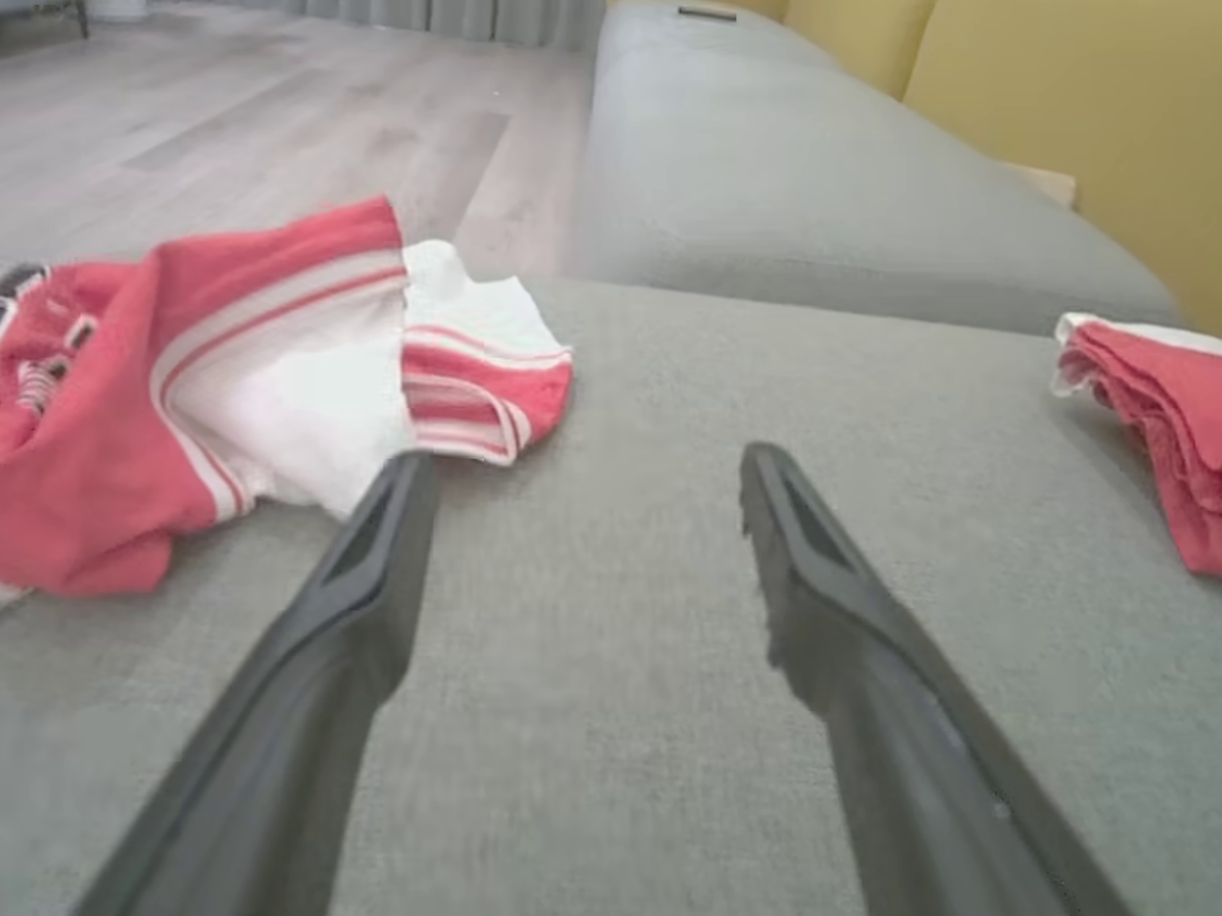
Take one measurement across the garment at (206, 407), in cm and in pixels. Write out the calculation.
Real size ~ 9.7 cm
Opposite edges: (175, 241), (228, 518)
Apparent size = sqrt((228 - 175)**2 + (518 - 241)**2) = 282 px
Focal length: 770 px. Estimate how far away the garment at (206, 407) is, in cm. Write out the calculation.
Distance from the camera = focal length * real size / apparent size = 770 * 9.7 / 282 = 26.5 cm
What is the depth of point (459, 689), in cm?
22.2
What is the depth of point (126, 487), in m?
0.22
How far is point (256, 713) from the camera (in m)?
0.07
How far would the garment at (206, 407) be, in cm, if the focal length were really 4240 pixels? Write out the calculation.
Distance from the camera = focal length * real size / apparent size = 4240 * 9.7 / 282 = 145.8 cm
